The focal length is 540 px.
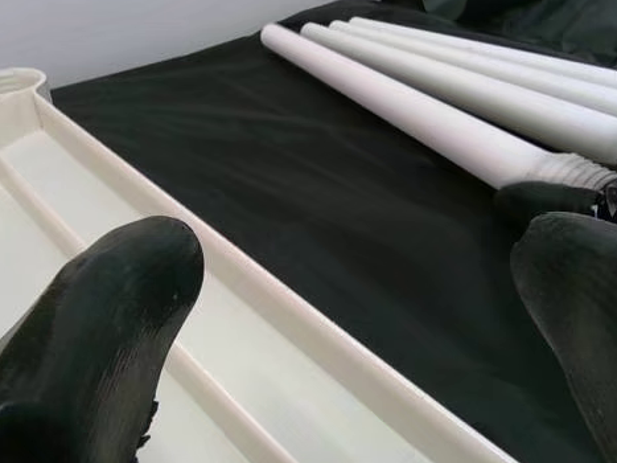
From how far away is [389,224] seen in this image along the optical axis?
0.323 meters

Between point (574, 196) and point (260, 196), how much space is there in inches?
7.40

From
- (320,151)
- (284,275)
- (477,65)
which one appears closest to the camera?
(284,275)

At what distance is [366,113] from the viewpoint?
1.492 ft

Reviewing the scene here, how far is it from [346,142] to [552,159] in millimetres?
146

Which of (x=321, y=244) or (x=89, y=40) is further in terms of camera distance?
(x=89, y=40)

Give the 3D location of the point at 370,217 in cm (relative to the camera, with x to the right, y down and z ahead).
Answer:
(3.8, -0.9, 32.9)

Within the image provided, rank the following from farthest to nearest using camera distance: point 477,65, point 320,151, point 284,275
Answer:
1. point 477,65
2. point 320,151
3. point 284,275

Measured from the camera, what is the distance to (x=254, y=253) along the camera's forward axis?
299 mm

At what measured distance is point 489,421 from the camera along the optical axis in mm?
213

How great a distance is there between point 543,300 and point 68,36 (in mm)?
506

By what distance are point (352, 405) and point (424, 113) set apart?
0.892 feet

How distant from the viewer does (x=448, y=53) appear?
519 mm

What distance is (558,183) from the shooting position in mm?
322

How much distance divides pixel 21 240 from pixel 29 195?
3.6cm

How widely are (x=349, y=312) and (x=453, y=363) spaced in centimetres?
5.4

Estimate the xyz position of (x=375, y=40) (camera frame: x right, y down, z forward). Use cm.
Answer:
(7.1, -20.3, 56.2)

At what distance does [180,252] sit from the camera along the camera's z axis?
9.2 cm

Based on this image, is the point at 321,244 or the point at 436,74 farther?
the point at 436,74

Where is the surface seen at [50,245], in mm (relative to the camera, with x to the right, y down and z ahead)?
(-142, 8, 297)

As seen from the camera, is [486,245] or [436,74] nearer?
[486,245]

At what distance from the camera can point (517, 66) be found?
1.583 feet

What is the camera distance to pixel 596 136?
396 mm
